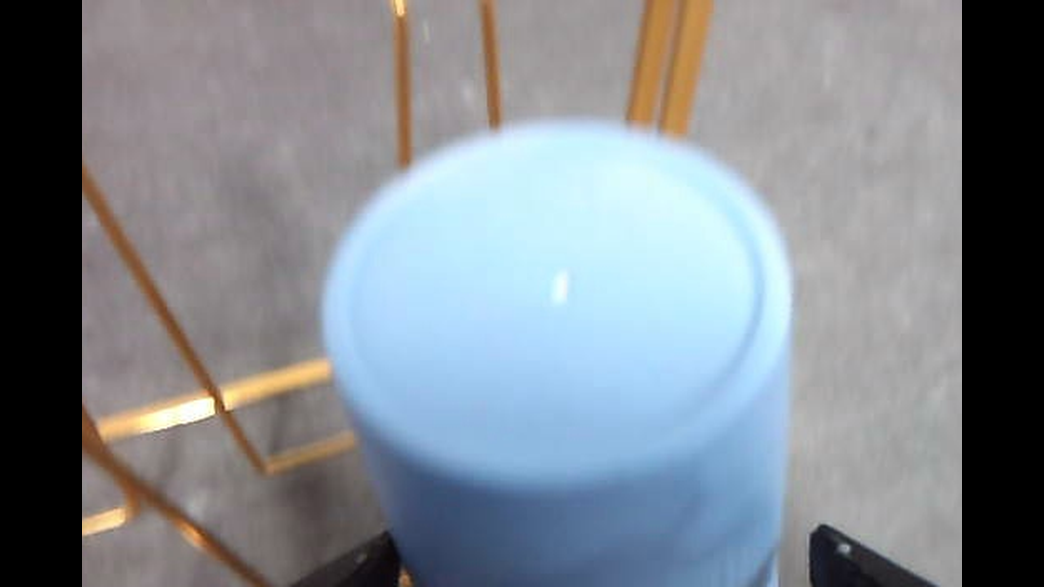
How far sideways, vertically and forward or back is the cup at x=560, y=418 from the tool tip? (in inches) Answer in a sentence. Travel 0.2 inches left, 1.6 inches up and 1.4 inches back.
